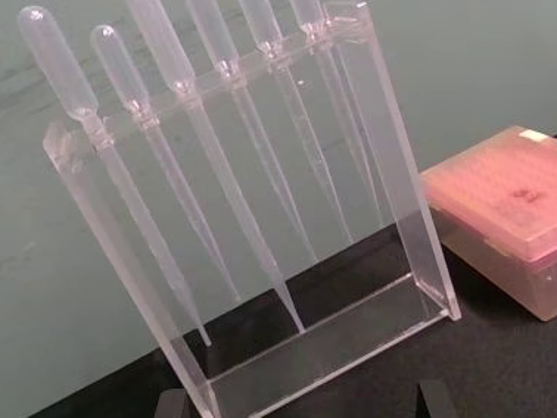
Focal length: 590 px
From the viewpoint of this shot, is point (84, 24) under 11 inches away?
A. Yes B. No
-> B
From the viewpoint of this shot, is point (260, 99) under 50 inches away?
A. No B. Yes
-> B
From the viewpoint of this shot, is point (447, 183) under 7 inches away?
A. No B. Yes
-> A
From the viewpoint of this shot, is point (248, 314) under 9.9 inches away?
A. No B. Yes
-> A
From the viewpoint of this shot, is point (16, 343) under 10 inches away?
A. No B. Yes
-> A
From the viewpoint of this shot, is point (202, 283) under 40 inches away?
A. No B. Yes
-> B
